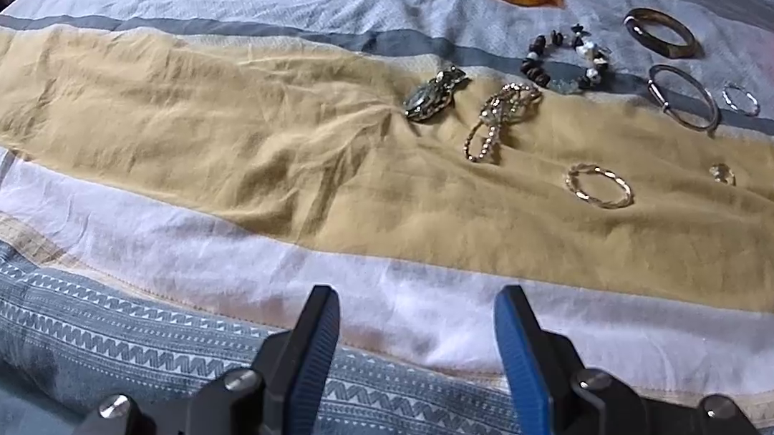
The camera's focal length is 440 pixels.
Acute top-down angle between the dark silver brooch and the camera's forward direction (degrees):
46 degrees
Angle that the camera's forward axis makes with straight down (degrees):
35 degrees
